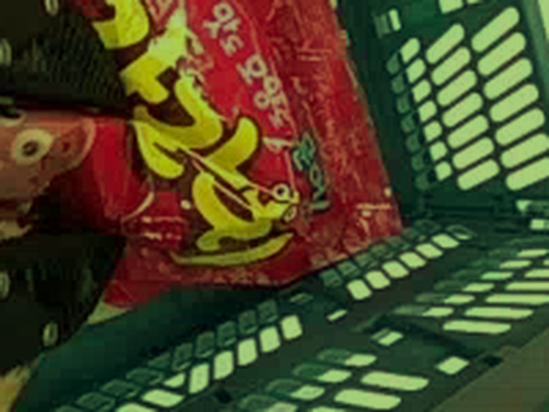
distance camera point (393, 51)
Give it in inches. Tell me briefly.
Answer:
It's about 10.2 in away.
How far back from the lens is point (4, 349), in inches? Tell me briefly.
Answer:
It's about 5.7 in away.
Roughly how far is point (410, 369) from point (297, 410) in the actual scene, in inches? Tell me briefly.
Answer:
~1.2 in
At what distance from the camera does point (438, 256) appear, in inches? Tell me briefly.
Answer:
It's 9.1 in away.
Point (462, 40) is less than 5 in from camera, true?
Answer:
No.
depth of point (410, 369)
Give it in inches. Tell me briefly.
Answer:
About 6.3 in from the camera.
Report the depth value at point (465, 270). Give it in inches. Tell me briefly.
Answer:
Estimated at 8.3 in.
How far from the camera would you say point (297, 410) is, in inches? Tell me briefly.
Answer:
Approximately 6.3 in.
